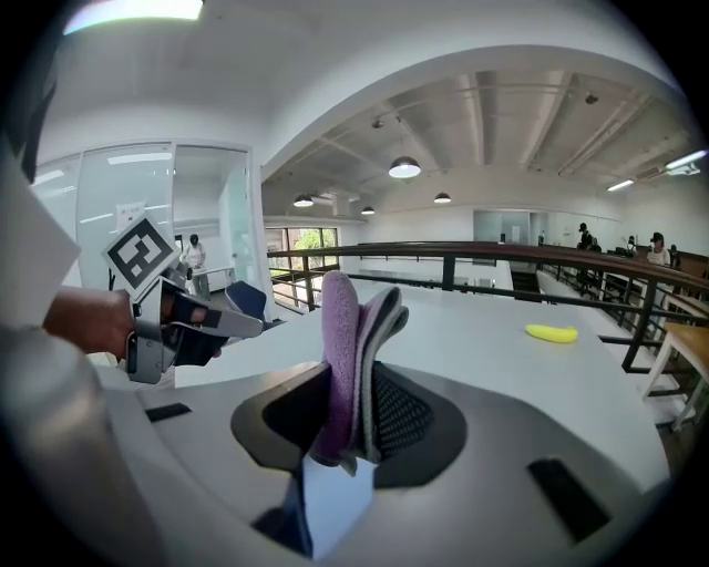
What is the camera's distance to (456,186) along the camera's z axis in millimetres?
4959

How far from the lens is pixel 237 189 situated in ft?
5.90

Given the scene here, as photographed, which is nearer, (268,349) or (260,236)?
(268,349)

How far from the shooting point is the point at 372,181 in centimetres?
576.6

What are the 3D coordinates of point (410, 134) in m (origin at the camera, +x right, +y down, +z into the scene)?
(1.343, -3.532, 3.171)

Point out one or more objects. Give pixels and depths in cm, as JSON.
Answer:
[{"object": "folded purple cloth", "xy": [338, 328], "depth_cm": 10.4}]

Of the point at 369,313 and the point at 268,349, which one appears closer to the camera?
the point at 369,313

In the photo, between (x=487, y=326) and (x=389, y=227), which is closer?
(x=487, y=326)

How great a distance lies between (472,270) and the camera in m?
5.08

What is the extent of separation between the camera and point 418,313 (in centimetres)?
58.0

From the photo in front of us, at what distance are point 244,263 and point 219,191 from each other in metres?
1.07

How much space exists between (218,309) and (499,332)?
63.1cm

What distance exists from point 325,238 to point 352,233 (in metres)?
1.32

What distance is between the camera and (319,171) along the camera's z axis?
470.0cm

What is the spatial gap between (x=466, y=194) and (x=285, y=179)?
6.21 metres

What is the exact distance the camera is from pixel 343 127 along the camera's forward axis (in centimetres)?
287.5

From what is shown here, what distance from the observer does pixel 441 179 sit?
16.892ft

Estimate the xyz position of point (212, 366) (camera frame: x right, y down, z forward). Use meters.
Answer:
(-0.366, 0.220, 0.322)
